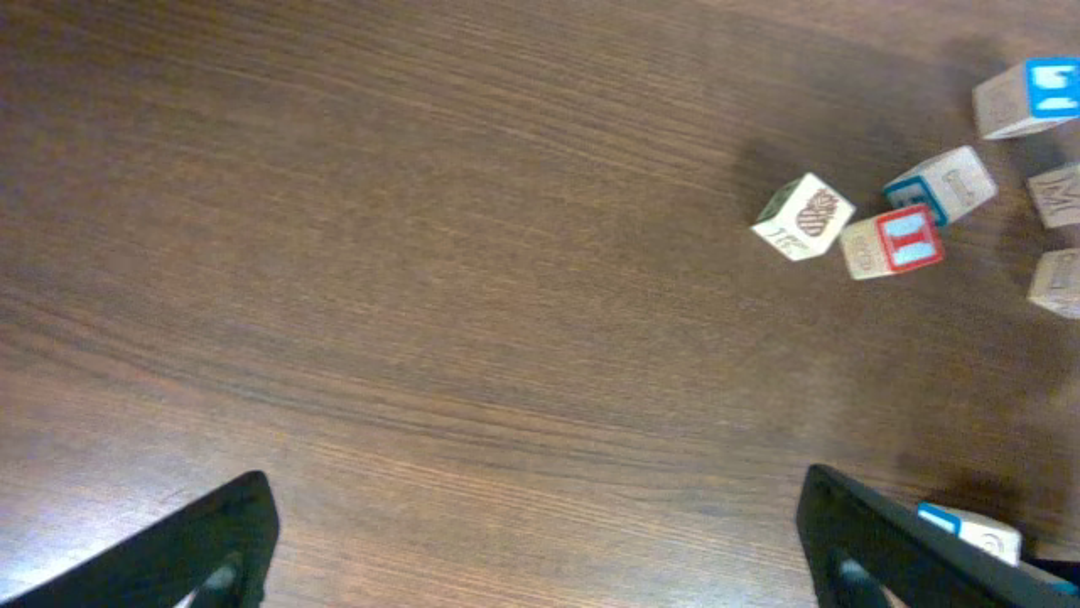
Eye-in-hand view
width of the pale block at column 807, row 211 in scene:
3.6 centimeters
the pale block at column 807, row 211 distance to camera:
27.1 centimeters
